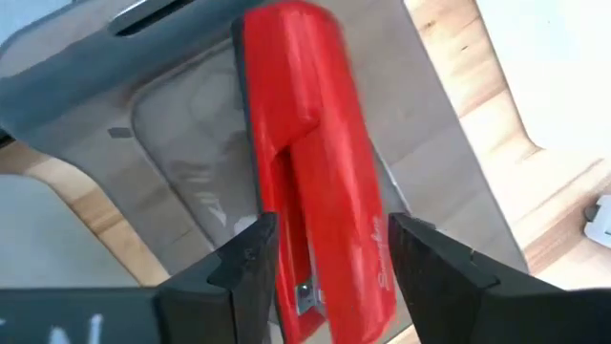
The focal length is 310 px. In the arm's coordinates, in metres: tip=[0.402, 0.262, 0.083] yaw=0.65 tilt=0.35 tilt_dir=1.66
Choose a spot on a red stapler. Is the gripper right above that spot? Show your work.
Red stapler: at (320, 172)
Spot straight below the gripper: (316, 212)
Offset right in the picture ≈ 0.002 m
Offset up in the picture ≈ 0.019 m
Picture right, in the arm's axes = (cos(yaw), sin(yaw)) = (cos(0.65), sin(0.65)) = (0.796, 0.605)
Picture up, in the arm's axes = (-sin(yaw), cos(yaw)) = (-0.605, 0.796)
Move = offset right · picture right + offset up · picture up = 0.002 · (0.796, 0.605) + 0.019 · (-0.605, 0.796) = (-0.010, 0.016) m
New position = tip + move = (0.402, 0.262) + (-0.010, 0.016) = (0.392, 0.278) m
Distance to move = √((-0.010)² + 0.016²) = 0.019 m
Lined up (within 0.02 m)? 0.019 < 0.02, so yes
